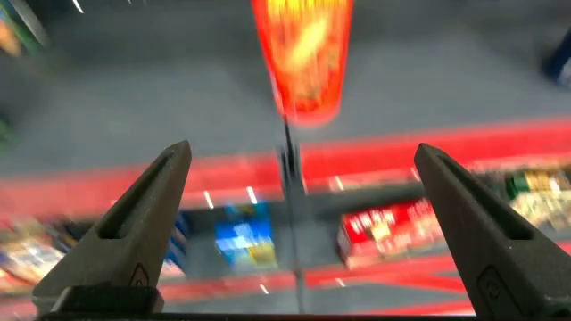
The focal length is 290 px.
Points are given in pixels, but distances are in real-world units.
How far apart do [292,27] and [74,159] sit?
0.240 m

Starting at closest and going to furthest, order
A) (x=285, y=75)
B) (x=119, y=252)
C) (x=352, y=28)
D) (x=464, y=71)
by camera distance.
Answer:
(x=119, y=252), (x=285, y=75), (x=464, y=71), (x=352, y=28)

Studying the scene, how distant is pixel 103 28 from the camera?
0.413 meters

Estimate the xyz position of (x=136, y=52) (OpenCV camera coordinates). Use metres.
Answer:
(-0.193, -0.141, 0.377)

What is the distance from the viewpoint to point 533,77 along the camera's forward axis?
307 millimetres

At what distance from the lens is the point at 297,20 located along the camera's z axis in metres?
0.224

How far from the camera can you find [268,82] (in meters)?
0.332

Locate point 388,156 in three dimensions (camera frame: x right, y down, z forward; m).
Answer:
(0.104, -0.004, 0.288)

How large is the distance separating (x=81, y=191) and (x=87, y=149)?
0.141 ft

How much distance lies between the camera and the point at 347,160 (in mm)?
291

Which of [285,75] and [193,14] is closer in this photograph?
[285,75]

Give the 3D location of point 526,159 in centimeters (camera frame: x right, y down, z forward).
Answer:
(25.0, -0.1, 29.6)

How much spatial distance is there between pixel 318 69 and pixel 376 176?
0.125 meters

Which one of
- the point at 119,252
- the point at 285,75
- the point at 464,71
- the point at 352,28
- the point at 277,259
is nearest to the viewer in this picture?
the point at 119,252

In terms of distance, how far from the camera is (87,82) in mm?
346

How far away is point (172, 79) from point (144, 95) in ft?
0.120

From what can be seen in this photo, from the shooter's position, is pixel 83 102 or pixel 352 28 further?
pixel 352 28

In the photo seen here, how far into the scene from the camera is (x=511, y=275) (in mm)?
71

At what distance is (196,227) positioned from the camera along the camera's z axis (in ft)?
2.183

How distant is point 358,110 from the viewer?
303 mm

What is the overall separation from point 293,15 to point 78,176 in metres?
0.239

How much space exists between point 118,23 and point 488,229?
50.1cm

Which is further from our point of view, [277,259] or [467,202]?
[277,259]
